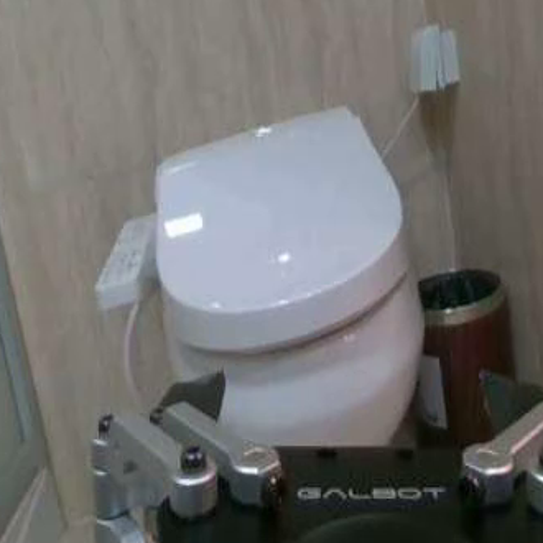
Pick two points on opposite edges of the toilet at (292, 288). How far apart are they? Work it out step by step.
Physical span: about 31.6 cm
Edges: (165, 313), (409, 267)
Span in pixels = sqrt((409 - 165)^2 + (313 - 267)^2) = 248 px
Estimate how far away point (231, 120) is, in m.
1.24
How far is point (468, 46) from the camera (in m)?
1.13
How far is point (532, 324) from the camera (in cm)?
104.9
